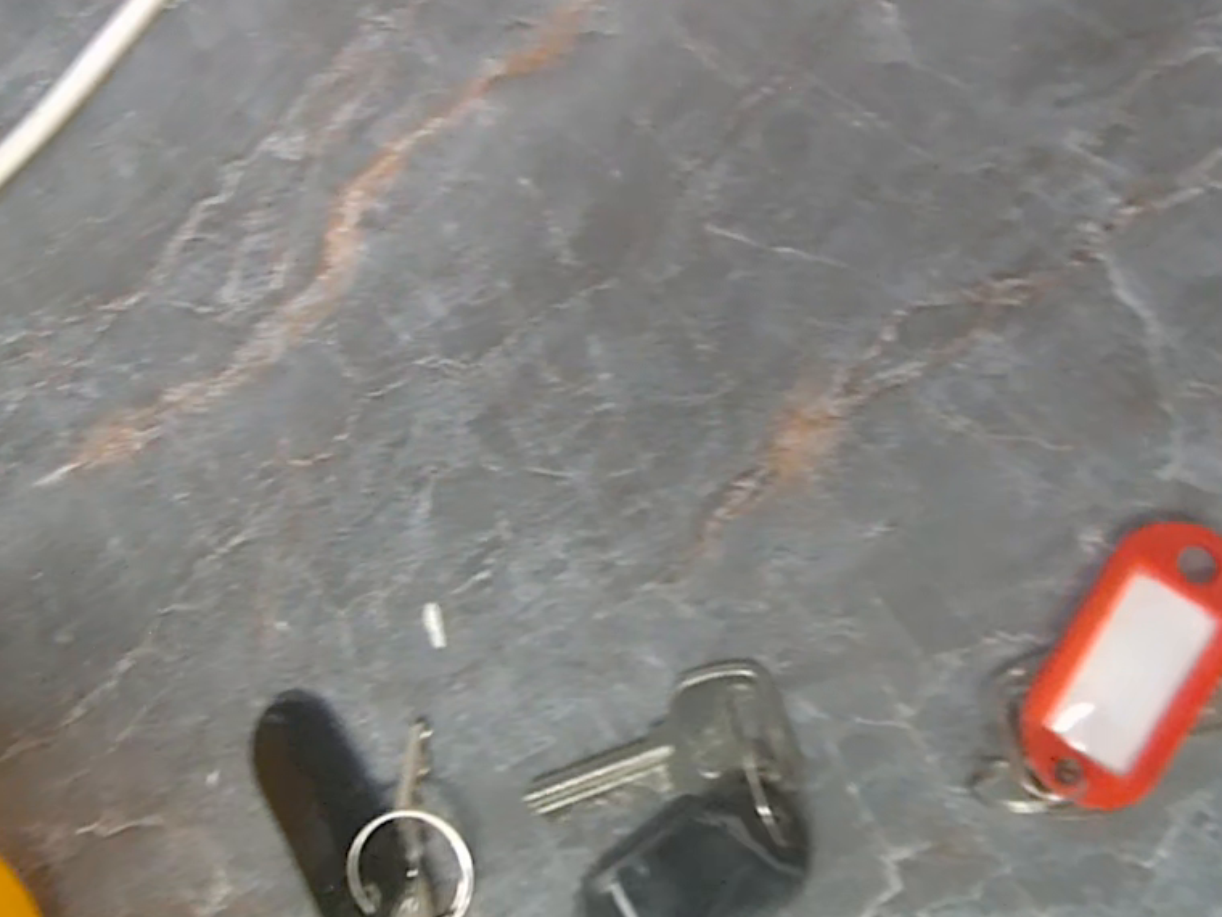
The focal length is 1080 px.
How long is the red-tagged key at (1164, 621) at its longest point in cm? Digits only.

5.1

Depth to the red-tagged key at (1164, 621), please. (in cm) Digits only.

18.5

